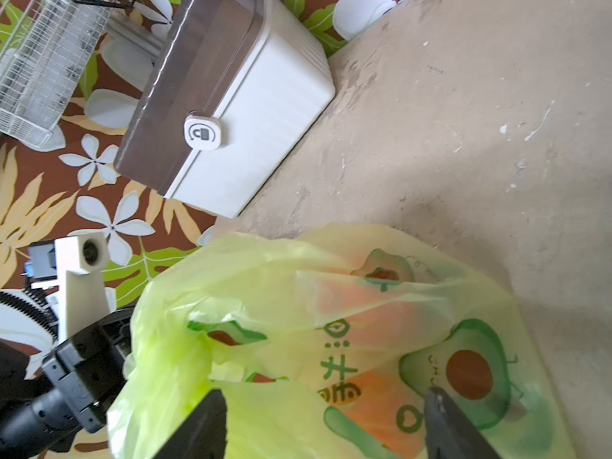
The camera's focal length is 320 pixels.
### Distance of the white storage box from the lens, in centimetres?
44 cm

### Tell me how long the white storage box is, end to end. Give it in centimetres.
33 cm

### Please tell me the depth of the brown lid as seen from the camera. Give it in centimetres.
38 cm

